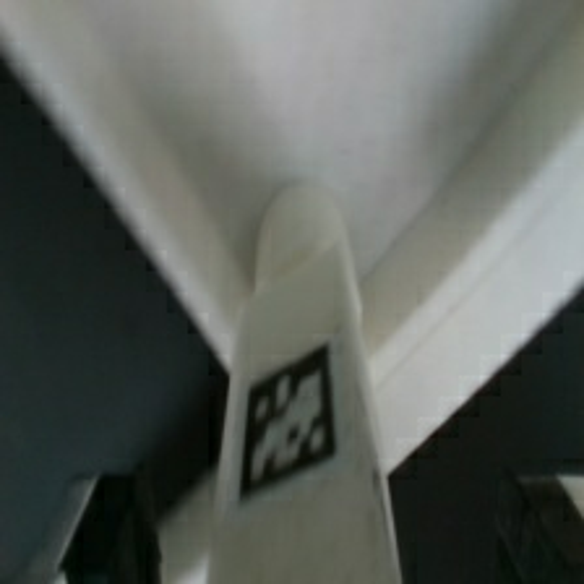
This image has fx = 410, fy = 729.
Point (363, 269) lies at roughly 15.5cm from the camera.
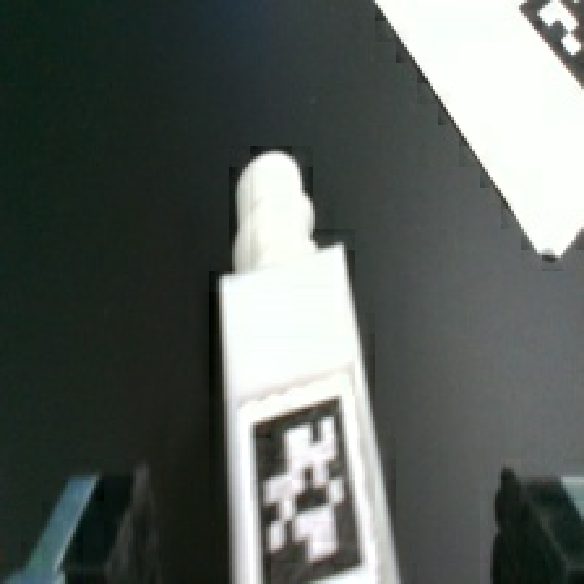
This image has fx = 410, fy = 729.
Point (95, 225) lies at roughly 14.5cm from the camera.
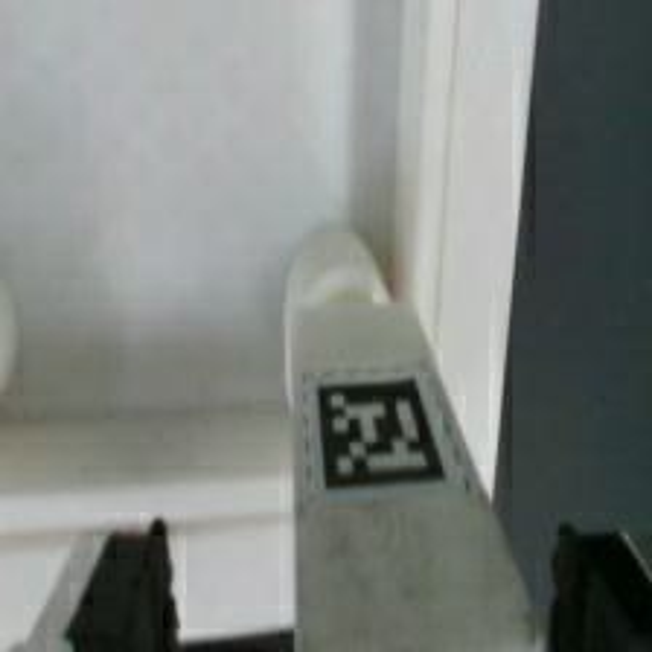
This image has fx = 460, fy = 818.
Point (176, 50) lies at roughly 13.3cm from the camera.
